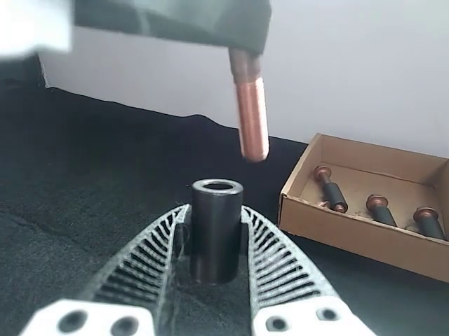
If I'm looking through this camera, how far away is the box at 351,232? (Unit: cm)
26.5 cm

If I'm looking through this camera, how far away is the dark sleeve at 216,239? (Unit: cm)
11.8 cm

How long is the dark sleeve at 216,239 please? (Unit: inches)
1.6 in

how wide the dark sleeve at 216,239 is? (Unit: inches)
0.8 in

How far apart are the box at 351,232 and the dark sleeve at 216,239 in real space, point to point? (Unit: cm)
18.5 cm

